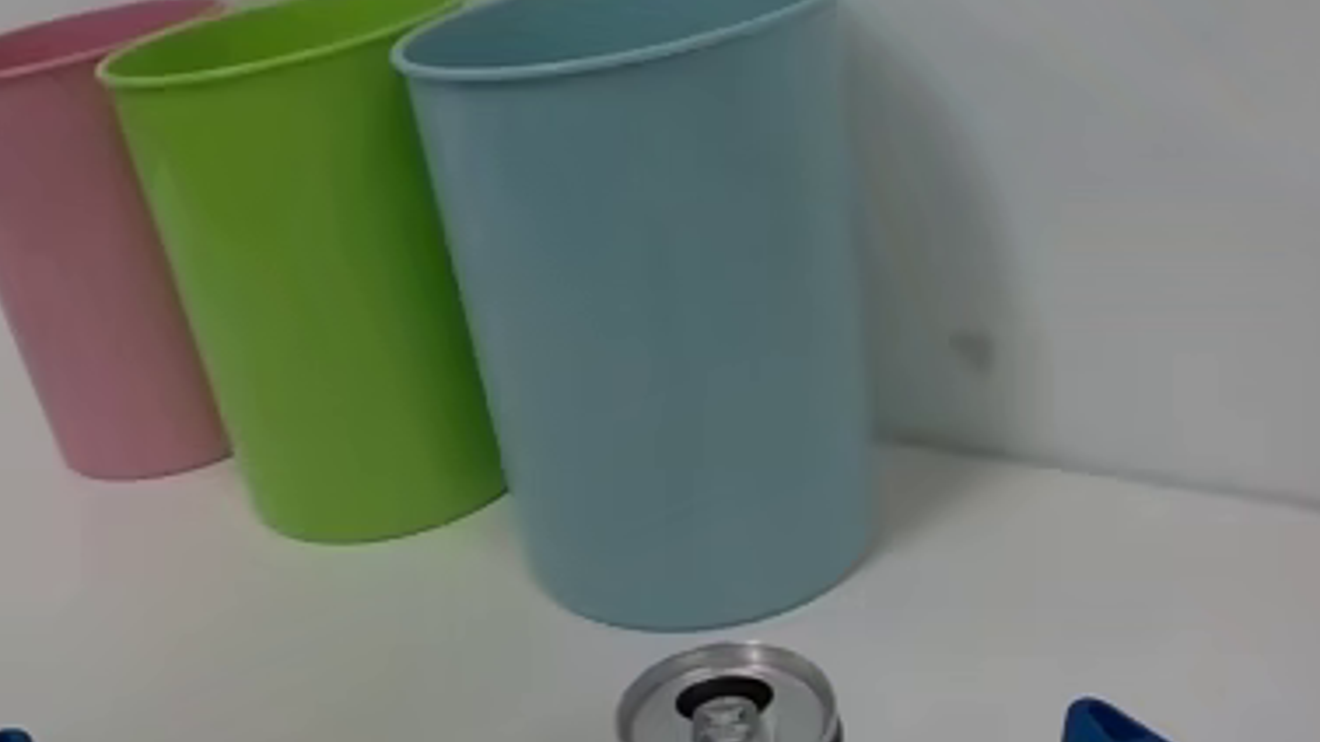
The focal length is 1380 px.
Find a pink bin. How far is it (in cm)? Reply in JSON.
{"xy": [40, 166], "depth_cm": 65.0}
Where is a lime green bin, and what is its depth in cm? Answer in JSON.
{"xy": [292, 197], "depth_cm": 55.1}
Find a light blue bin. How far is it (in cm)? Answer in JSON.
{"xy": [652, 236], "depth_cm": 45.2}
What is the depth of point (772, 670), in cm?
33.4
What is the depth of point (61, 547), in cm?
67.0
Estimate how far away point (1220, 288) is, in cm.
50.5
